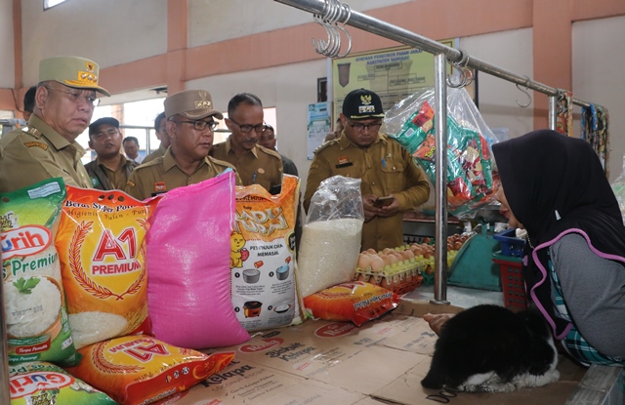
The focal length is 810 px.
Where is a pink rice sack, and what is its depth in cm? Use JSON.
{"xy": [193, 266], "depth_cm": 237.7}
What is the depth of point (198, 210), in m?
2.429
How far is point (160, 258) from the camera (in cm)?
236.9
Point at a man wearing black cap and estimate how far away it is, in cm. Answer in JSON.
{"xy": [372, 169], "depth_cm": 400.0}
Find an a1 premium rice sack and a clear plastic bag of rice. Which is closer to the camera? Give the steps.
A1 premium rice sack: at (104, 263), depth ≈ 222.3 cm
Clear plastic bag of rice: at (331, 235), depth ≈ 275.9 cm
Depths: 222.3 < 275.9
Answer: a1 premium rice sack
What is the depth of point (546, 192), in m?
2.359
